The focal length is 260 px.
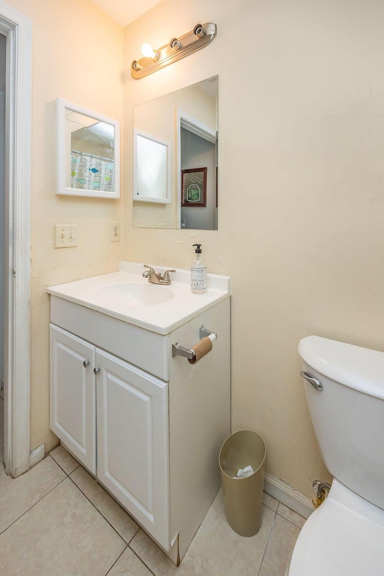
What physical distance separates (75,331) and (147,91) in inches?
51.1

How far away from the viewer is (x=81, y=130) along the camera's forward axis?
1.31m

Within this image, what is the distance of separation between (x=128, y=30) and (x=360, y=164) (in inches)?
59.3

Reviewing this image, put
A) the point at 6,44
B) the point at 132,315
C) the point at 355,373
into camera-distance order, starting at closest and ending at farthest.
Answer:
the point at 355,373 → the point at 132,315 → the point at 6,44

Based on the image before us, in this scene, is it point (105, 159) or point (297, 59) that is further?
point (105, 159)

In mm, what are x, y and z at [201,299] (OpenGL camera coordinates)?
(38, -48, -1078)

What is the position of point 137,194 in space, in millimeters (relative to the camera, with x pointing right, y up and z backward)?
(-312, 540, -1513)

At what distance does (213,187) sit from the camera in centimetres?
120

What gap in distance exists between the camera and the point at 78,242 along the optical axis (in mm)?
1390

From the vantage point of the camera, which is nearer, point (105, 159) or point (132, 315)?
point (132, 315)

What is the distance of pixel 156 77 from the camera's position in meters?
1.37

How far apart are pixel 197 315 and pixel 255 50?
107 centimetres

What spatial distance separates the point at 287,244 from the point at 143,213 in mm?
845

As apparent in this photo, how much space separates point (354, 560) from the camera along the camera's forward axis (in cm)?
59

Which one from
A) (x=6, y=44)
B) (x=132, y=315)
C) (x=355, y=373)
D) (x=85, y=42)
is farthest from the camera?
(x=85, y=42)

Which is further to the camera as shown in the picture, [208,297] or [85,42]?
[85,42]

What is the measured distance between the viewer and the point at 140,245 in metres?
1.53

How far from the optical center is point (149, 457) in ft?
2.90

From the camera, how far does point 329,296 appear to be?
95cm

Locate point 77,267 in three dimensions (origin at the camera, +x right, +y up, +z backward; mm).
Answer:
(-608, 110, -1400)

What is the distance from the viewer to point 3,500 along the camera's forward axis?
1.13 metres

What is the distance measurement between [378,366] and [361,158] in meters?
0.65

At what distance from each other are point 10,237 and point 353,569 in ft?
4.99
